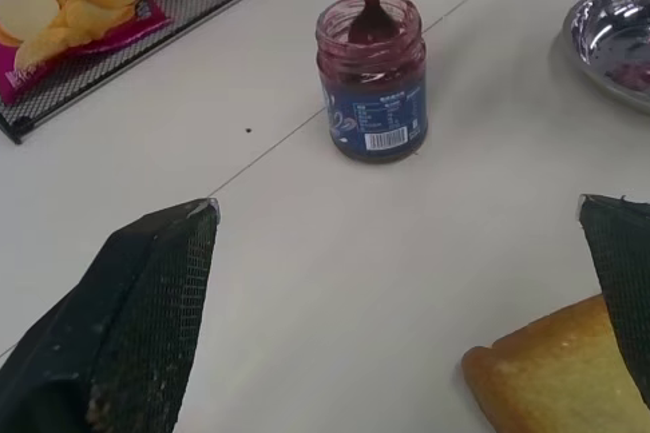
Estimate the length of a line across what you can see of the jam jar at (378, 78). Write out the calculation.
Actual span ≈ 5.4 cm
Opposite edges: (321, 81), (425, 76)
Span in the image = sqrt((425 - 321)^2 + (81 - 76)^2) = 104 px
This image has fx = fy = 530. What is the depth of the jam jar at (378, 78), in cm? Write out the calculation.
Distance from the camera = focal length * actual span / span in the image = 530 * 5.4 / 104 = 27.5 cm
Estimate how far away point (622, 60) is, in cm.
33.5
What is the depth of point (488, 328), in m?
0.229
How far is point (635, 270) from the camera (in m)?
0.082
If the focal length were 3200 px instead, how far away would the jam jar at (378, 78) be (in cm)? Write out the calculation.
Distance from the camera = focal length * actual span / span in the image = 3200 * 5.4 / 104 = 166.2 cm
